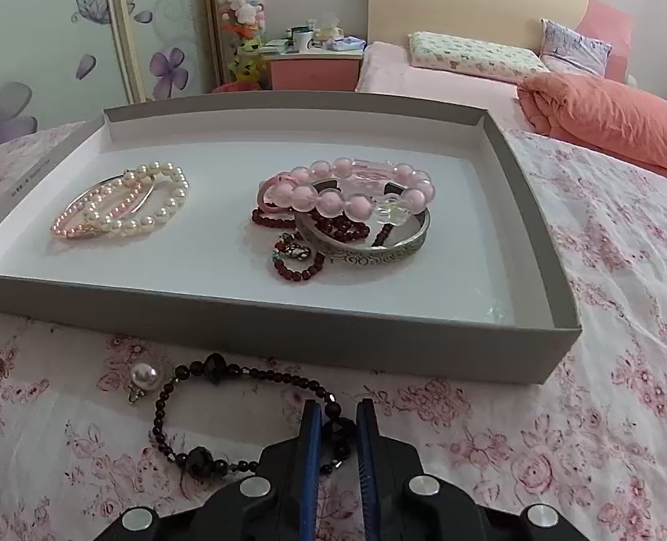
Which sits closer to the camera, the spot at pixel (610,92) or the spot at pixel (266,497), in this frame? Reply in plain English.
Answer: Between the spot at pixel (610,92) and the spot at pixel (266,497), the one closer to the camera is the spot at pixel (266,497).
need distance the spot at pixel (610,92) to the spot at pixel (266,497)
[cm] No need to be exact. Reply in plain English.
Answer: As the crow flies, the spot at pixel (610,92) to the spot at pixel (266,497) is 129cm.
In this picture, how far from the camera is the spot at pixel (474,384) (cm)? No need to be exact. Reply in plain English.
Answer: The spot at pixel (474,384) has a depth from the camera of 13cm.
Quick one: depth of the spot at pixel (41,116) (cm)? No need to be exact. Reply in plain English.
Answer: In camera coordinates, the spot at pixel (41,116) has a depth of 89cm.
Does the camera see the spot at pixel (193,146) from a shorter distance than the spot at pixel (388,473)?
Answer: no
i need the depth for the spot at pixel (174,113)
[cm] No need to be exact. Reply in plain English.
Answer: In this image, the depth of the spot at pixel (174,113) is roughly 28cm.
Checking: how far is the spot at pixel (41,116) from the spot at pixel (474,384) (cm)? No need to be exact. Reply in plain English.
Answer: Measured point to point, the spot at pixel (41,116) and the spot at pixel (474,384) are 136cm apart.
